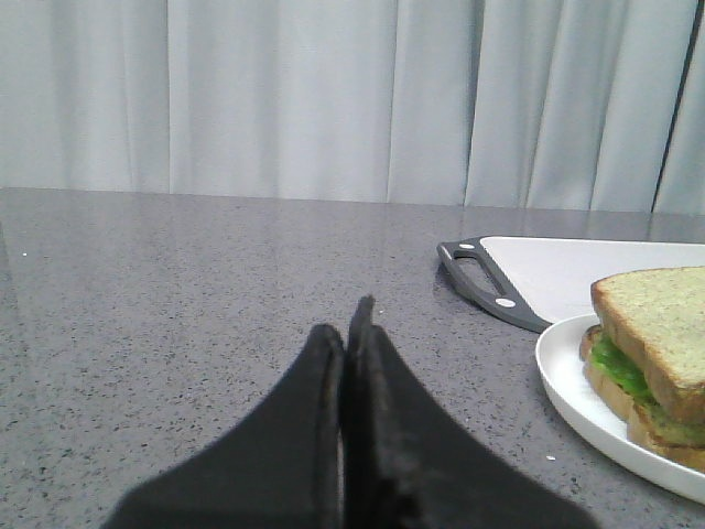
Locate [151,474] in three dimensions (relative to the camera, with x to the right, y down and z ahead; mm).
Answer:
(-90, 105, 244)

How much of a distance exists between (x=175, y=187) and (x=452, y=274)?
483 millimetres

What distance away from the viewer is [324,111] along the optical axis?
75.1 centimetres

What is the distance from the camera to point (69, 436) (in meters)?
0.266

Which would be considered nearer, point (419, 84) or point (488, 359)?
point (488, 359)

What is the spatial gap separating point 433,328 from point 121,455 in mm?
221

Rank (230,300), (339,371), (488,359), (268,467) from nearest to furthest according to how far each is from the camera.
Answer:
(268,467), (339,371), (488,359), (230,300)

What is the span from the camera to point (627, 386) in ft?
0.942

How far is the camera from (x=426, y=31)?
2.349 ft

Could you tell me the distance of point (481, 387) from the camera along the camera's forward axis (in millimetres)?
323

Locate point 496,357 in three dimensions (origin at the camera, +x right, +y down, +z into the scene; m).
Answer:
(0.095, 0.078, 0.359)

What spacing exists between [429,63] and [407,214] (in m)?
0.204

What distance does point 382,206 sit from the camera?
30.47 inches

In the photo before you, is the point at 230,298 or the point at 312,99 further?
the point at 312,99

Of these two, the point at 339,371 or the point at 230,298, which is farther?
the point at 230,298

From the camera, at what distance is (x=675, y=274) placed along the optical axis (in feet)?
1.138

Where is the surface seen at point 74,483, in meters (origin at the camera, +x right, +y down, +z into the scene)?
(-0.121, 0.106, 0.237)

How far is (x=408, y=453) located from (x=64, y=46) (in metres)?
0.805

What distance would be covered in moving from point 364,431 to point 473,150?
71.3 centimetres

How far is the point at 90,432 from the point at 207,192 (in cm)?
55.2

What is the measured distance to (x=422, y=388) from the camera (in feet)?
0.304

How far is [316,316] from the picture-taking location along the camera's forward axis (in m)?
0.408

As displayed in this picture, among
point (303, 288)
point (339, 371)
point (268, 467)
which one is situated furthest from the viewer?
point (303, 288)
